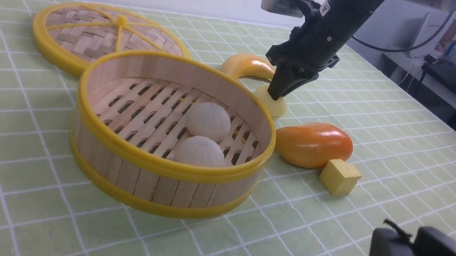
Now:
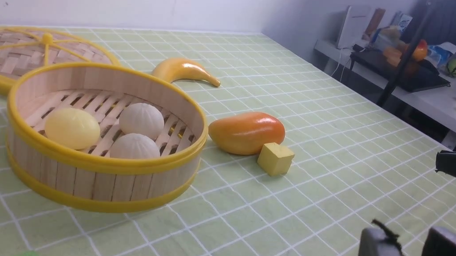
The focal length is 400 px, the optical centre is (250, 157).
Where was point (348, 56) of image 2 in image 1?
[420, 66]
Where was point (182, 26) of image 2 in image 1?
[253, 19]
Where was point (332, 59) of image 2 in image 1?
[401, 67]
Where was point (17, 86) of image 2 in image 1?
[89, 70]
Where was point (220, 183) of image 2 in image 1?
[279, 197]
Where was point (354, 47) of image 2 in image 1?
[427, 57]
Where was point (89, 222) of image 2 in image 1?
[145, 225]
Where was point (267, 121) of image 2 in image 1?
[336, 135]
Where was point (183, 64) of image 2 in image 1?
[252, 61]
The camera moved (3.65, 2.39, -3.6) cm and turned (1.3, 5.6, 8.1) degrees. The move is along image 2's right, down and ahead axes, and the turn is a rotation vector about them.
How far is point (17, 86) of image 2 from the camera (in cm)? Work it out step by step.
In image 1: (89, 70)
Lens distortion: small
Without the rotation = (89, 70) rotated by (-1.3, -5.6, -8.1) degrees = (32, 103)
Shift in y = 103 - 86 = 17 px
Pixels from centre = 103 - 157 = -54 px
Depth = (focal length * move down - pixels from centre * move ahead) / shift = (400 * 2.39 - (-54) * (-3.6)) / 17 = (956 - 194.4) / 17 = 761.6 / 17 = 44.8 cm
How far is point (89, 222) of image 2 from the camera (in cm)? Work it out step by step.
In image 1: (145, 225)
Lens distortion: small
Without the rotation = (145, 225) rotated by (-1.3, -5.6, -8.1) degrees = (113, 254)
Shift in y = 254 - 222 = 32 px
Pixels from centre = 254 - 157 = 97 px
Depth = (focal length * move down - pixels from centre * move ahead) / shift = (400 * 2.39 - 97 * (-3.6)) / 32 = (956 - (-349.2)) / 32 = 1305.2 / 32 = 40.8 cm
